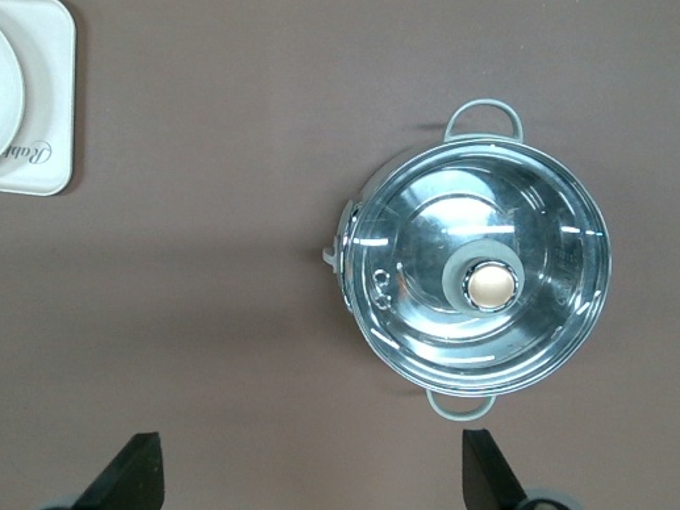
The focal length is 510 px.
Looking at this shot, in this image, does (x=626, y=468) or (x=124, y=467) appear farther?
(x=626, y=468)

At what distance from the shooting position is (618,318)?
597mm

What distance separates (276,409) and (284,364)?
0.060 m

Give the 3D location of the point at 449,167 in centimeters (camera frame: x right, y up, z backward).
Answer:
(11.1, 8.9, -51.8)

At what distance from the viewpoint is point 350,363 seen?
620 mm

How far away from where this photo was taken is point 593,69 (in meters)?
0.554

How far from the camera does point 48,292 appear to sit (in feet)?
2.035

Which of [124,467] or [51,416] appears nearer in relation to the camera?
[124,467]

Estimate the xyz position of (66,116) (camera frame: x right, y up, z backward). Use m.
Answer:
(-0.312, 0.158, -0.580)

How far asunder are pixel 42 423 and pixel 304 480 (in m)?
0.341

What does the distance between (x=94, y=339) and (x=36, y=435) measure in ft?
0.507

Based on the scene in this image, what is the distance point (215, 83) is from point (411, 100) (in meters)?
0.221

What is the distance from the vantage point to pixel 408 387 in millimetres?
621

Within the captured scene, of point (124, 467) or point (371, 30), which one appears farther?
point (371, 30)

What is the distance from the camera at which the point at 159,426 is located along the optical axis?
0.643 metres

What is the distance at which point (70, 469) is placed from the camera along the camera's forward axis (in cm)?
65.6

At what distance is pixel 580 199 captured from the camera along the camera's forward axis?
0.450 meters

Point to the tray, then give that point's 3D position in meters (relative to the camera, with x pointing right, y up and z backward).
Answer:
(49,108), at (-0.331, 0.167, -0.580)
